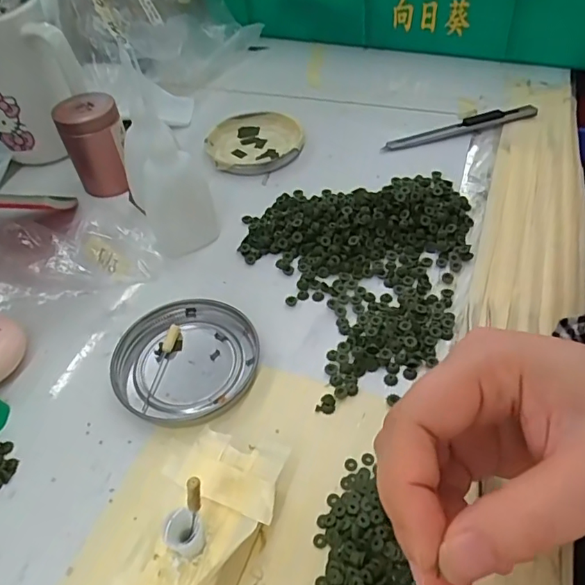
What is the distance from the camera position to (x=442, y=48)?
1.691 feet

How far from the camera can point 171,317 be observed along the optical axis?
31.0 centimetres

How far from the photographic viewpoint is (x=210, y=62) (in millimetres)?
522

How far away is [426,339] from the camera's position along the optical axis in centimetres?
28.6

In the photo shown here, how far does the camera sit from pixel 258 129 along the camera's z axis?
17.66 inches

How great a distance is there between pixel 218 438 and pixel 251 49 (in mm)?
472

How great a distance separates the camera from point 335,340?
0.293 m

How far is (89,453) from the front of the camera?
25.9 centimetres

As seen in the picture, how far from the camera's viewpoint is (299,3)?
21.11 inches

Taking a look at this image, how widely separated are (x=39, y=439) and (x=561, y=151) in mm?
404

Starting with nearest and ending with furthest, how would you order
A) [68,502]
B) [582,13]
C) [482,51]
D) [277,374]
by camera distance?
[68,502]
[277,374]
[582,13]
[482,51]

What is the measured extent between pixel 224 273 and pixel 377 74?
29.4cm

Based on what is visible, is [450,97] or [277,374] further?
[450,97]

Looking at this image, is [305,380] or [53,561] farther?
[305,380]

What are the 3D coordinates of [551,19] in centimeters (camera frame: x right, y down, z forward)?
(22.5, -23.7, 44.8)

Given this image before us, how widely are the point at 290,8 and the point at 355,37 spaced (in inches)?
2.98

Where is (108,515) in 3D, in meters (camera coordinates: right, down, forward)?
(-0.085, 0.103, 0.238)

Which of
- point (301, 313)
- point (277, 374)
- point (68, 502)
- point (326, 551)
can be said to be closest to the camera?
point (326, 551)

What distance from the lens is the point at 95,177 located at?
39.3 centimetres

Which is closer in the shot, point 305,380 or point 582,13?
point 305,380

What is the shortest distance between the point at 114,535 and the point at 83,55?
15.45 inches

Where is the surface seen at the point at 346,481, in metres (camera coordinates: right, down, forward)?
(0.025, 0.087, 0.239)

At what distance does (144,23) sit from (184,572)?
489mm
